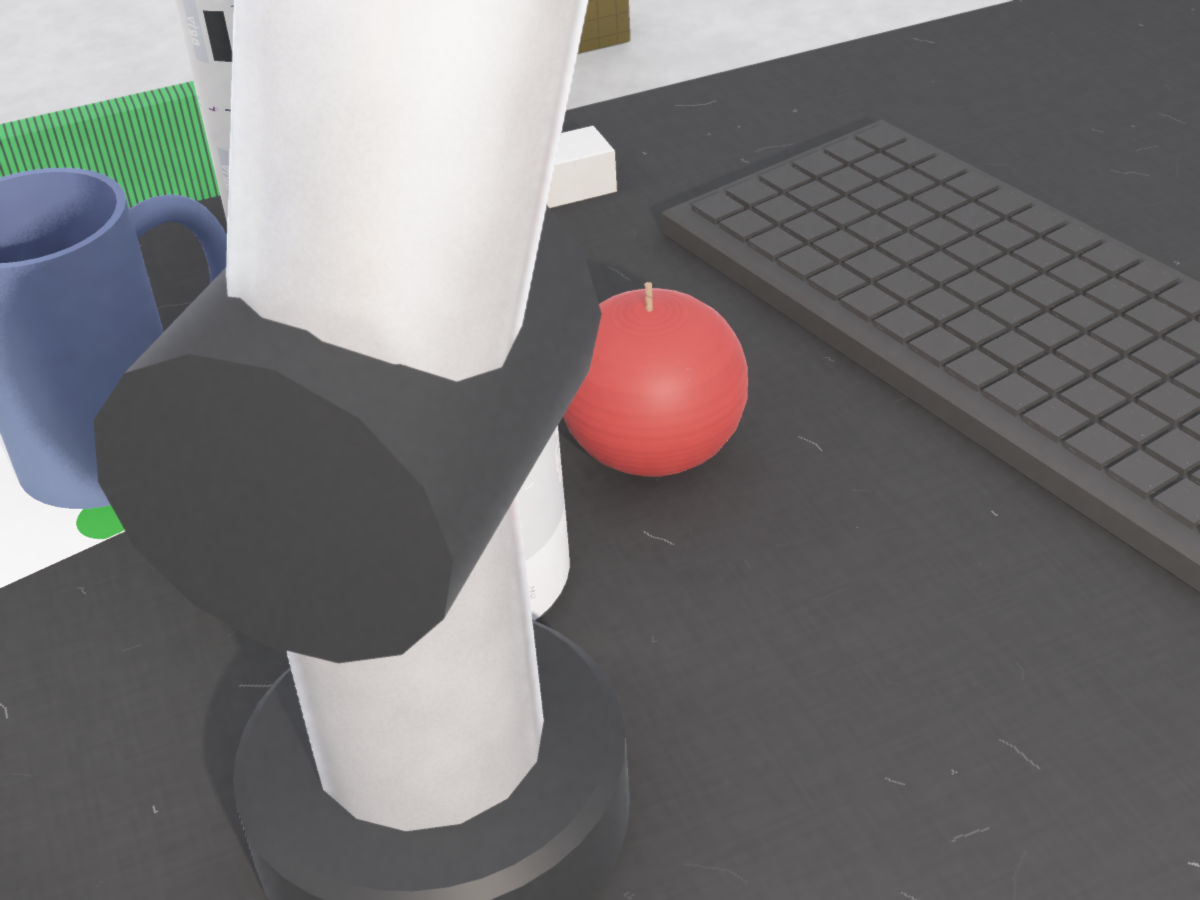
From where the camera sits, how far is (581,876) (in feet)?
1.334

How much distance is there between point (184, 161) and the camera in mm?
2120

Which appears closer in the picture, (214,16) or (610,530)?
(610,530)

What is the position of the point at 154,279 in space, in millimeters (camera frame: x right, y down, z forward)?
(-195, -75, 678)

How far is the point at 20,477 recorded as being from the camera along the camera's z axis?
0.563 metres

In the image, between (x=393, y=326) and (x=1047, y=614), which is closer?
(x=393, y=326)

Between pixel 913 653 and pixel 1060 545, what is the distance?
73 mm

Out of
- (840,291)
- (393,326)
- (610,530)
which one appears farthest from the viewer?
(840,291)

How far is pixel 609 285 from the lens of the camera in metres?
0.655

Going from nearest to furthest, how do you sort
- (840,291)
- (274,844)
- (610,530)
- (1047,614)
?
1. (274,844)
2. (1047,614)
3. (610,530)
4. (840,291)

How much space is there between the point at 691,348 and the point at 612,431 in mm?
39

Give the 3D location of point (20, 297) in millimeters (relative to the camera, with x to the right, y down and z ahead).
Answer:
(-188, -49, 502)

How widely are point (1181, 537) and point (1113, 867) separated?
125mm

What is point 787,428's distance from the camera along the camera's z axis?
1.885ft

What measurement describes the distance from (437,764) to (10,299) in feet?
0.752

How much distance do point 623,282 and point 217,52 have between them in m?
0.190

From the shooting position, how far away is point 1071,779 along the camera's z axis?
0.444 meters

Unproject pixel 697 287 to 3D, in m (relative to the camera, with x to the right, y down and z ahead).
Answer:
(0.041, -0.068, 0.651)

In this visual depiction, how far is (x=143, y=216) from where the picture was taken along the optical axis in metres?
0.546

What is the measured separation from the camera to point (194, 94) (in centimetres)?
207.3

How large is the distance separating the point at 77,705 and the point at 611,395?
0.648ft

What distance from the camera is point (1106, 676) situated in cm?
47.3

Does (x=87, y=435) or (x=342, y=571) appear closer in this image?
(x=342, y=571)
